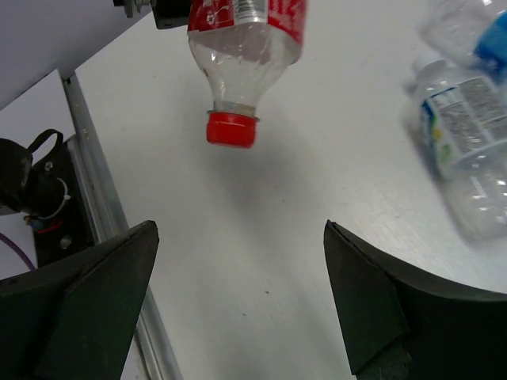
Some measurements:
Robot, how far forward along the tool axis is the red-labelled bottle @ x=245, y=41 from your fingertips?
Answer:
Around 86 mm
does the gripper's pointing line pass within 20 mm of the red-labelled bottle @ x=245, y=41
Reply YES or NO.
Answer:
NO
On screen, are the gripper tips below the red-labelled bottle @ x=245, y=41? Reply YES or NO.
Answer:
YES
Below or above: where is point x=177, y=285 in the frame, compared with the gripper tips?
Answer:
Below
